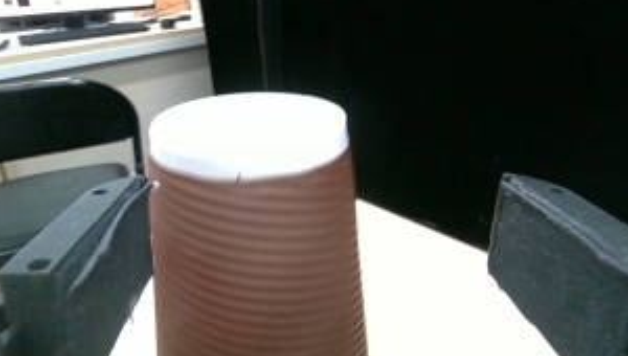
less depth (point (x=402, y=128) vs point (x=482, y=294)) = Point (x=482, y=294).
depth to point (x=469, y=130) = 1120 mm.
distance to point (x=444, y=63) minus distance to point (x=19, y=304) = 1057 mm.
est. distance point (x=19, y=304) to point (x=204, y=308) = 75 mm.
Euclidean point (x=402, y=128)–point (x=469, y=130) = 187 mm.
